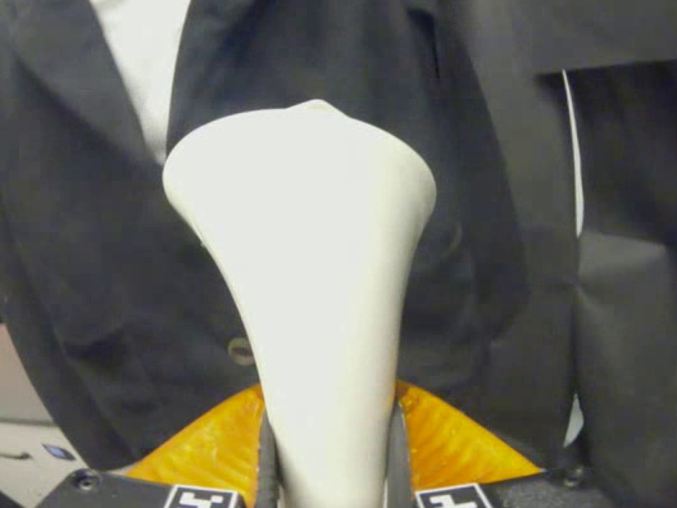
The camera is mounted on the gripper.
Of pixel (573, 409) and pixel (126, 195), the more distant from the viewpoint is pixel (573, 409).
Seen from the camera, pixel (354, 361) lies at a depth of 11.6 cm.
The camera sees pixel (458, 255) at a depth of 29.0 cm.
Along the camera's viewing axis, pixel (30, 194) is 24.9 cm out.
